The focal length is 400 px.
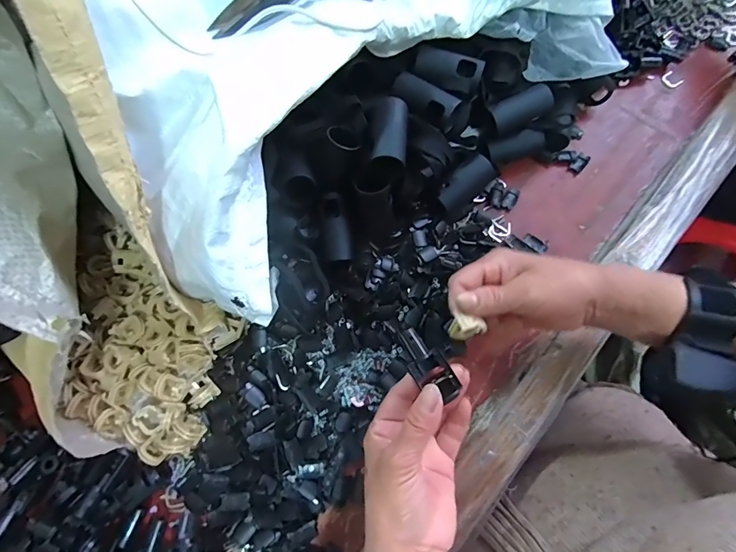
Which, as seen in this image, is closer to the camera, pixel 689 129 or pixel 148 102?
pixel 148 102

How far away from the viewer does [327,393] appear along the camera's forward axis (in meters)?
0.351

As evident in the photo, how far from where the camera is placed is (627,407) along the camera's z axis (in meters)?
0.419

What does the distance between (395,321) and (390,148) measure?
0.495ft

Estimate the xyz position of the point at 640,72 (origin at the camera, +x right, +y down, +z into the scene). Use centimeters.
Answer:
(30.4, -22.7, 45.0)

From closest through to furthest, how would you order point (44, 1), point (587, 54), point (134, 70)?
point (44, 1) < point (134, 70) < point (587, 54)

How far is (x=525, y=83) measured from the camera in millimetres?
406

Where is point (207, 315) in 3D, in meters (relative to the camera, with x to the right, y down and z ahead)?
(-0.139, 0.034, 0.348)

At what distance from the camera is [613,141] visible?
437 millimetres

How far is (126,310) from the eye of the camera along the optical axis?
0.365m

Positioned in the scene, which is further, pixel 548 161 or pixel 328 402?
pixel 548 161

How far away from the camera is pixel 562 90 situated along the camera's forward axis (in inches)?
16.71

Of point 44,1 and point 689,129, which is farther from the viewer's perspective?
point 689,129

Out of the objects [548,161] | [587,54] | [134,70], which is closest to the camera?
[134,70]

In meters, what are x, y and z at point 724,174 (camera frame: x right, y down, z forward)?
(0.356, -0.102, 0.402)

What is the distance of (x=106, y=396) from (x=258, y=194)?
0.739ft

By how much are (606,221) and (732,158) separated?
5.70 inches

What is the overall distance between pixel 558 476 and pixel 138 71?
47.2 centimetres

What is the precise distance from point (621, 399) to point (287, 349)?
0.351 meters

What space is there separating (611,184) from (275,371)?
0.386m

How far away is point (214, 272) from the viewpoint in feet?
0.979

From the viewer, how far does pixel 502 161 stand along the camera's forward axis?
1.395ft

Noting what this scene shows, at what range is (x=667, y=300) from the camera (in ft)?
0.926
